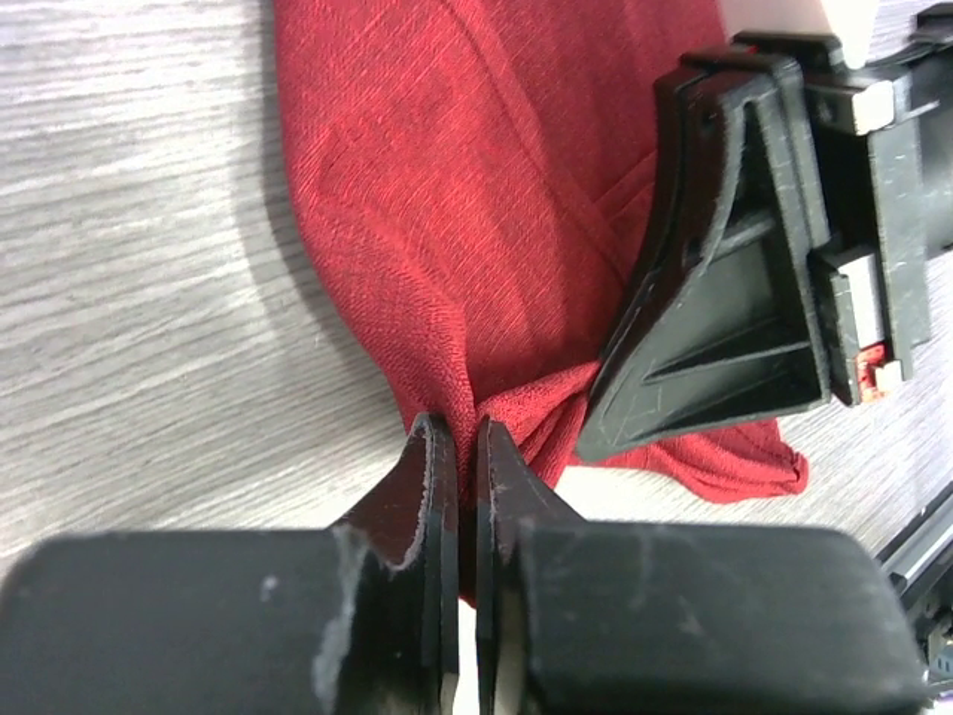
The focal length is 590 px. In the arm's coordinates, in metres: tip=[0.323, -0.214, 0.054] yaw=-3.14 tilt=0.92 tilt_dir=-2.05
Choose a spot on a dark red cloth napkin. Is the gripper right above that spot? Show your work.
Dark red cloth napkin: at (471, 137)
Spot straight below the gripper: (398, 408)
Gap right in the picture ≈ 0.023 m
Gap up in the picture ≈ 0.085 m
Picture right, in the arm's axes = (cos(yaw), sin(yaw)) = (cos(-3.14), sin(-3.14)) = (-1.000, -0.002)
Picture up, in the arm's axes = (-sin(yaw), cos(yaw)) = (0.002, -1.000)
Move = gap right · picture right + gap up · picture up = 0.023 · (-1.000, -0.002) + 0.085 · (0.002, -1.000) = (-0.023, -0.085) m
Target = tip + move = (0.323, -0.214) + (-0.023, -0.085) = (0.300, -0.299) m
Length of the move = √((-0.023)² + (-0.085)²) = 0.088 m
Lined up (within 0.02 m)? 0.088 ≥ 0.02, so no
